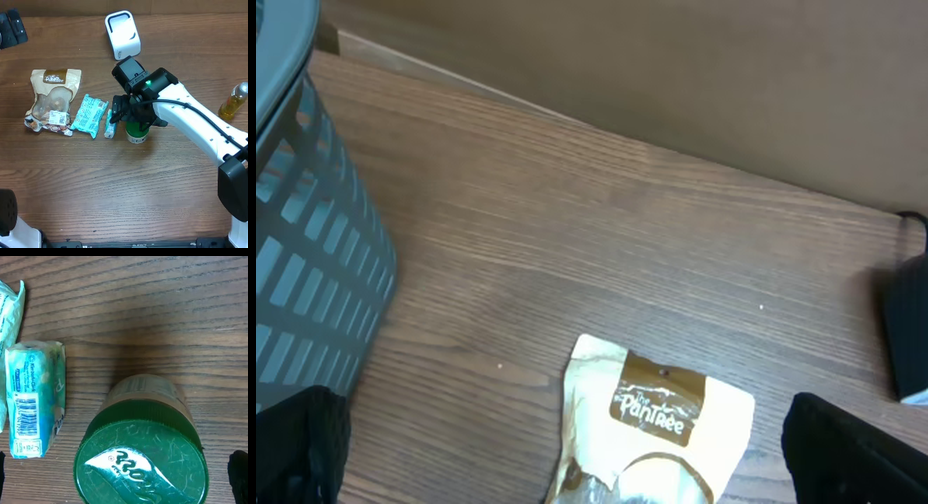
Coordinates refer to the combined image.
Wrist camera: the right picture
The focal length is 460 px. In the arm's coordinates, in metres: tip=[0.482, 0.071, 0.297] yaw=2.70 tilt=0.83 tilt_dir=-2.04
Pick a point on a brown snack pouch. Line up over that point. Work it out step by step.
Brown snack pouch: pixel (650, 435)
Going straight down, the gripper lands at: (547, 428)
Error right in the image ≈ 0.082 m
Error up in the image ≈ -0.004 m
Image right, in the arm's axes = (cos(yaw), sin(yaw)) = (cos(2.70), sin(2.70)) = (-0.904, 0.427)
Image up, in the arm's axes = (-sin(yaw), cos(yaw)) = (-0.427, -0.904)
Move = error right × image right + error up × image up = 0.082 × (-0.904, 0.427) + (-0.004) × (-0.427, -0.904) = (-0.072, 0.039) m
New position = tip + move = (0.482, 0.071) + (-0.072, 0.039) = (0.410, 0.110) m
Length of the move = √((-0.072)² + 0.039²) = 0.082 m
Lined up before moving (within 0.02 m)? 0.082 ≥ 0.02, so no
